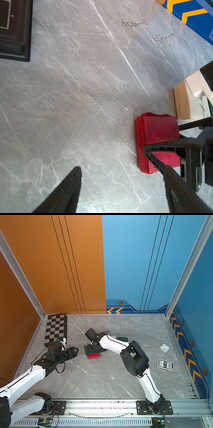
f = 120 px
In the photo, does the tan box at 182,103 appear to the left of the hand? nope
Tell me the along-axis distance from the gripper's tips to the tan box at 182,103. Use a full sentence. The along-axis distance from the fingertips to the tan box at 182,103 works out to 193 mm.
